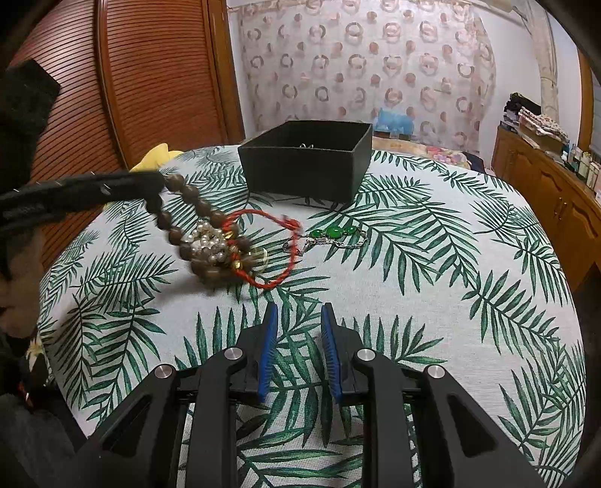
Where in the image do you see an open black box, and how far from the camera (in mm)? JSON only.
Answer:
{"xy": [306, 165], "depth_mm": 214}

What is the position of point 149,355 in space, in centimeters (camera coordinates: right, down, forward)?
(-10.5, 7.2, 12.6)

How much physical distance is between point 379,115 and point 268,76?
111.8 centimetres

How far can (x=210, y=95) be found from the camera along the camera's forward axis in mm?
1073

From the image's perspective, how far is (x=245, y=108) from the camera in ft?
6.765

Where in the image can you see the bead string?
(187,210)

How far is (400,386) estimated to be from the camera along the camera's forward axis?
6.1 cm

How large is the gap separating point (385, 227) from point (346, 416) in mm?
156

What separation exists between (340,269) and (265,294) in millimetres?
57

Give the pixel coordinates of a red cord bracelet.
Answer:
(262, 249)

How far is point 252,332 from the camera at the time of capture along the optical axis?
0.092 m

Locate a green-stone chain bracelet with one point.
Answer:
[334, 233]

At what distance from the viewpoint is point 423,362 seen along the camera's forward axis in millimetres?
109

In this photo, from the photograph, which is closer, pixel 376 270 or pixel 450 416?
pixel 450 416

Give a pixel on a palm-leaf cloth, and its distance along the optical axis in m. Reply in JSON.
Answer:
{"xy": [431, 300], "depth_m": 0.138}

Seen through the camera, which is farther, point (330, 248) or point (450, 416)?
point (330, 248)

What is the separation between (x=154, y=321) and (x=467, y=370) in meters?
0.217

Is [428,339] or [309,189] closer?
[428,339]

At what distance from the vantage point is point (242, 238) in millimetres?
164

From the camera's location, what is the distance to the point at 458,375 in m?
0.097

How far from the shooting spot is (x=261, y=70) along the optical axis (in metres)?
1.705

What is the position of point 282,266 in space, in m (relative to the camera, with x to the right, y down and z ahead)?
(-0.013, 0.010, 0.176)
